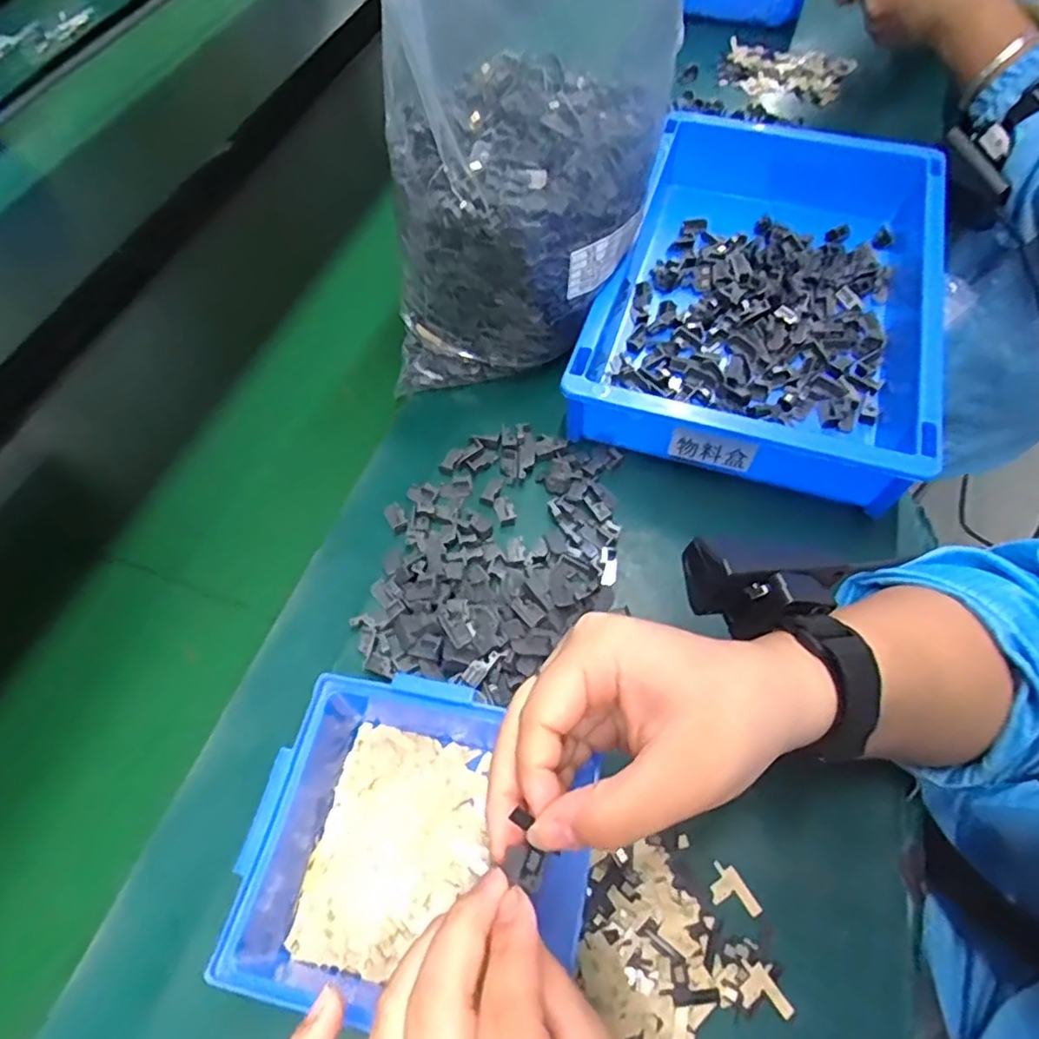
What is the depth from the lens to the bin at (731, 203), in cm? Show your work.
Edges: (751, 124), (754, 482)
True size across the view ≈ 25.4 cm
Size in pixels = sqrt((754 - 751)^2 + (482 - 124)^2) = 358 px
Focal length ≈ 640 px
Depth = focal length * true size / size in pixels = 640 * 25.4 / 358 = 45.4 cm
